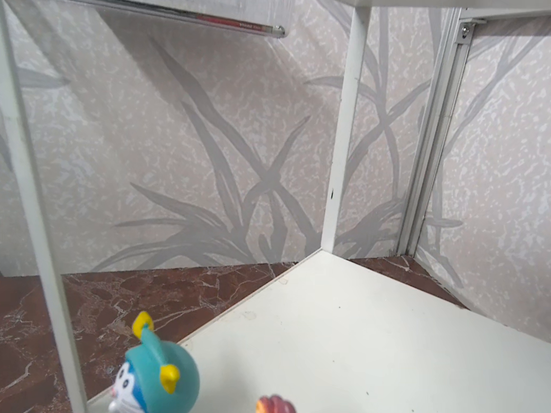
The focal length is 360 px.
[INFO] pixel x=265, y=184 depth value: 632 mm.
[INFO] spatial distance pixel x=66, y=84 to pixel x=330, y=124: 396 mm.
[INFO] pixel x=171, y=23 depth estimate: 526 mm.
